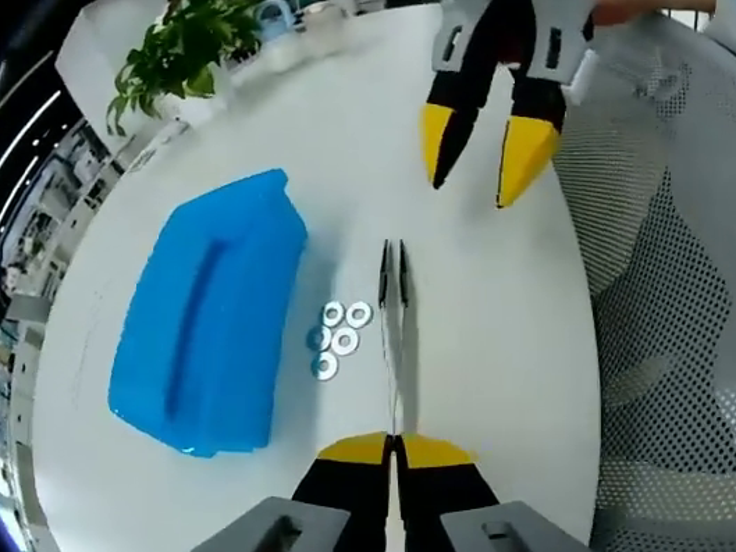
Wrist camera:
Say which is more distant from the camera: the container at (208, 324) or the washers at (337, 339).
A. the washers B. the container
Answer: B
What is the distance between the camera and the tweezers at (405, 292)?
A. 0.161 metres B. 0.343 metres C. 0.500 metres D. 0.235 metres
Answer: A
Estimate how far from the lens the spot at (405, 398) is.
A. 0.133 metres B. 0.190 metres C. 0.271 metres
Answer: A
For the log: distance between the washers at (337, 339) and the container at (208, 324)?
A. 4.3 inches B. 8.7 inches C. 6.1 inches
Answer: A
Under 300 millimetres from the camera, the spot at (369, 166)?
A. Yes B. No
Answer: A
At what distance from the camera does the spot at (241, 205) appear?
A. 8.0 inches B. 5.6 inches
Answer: A
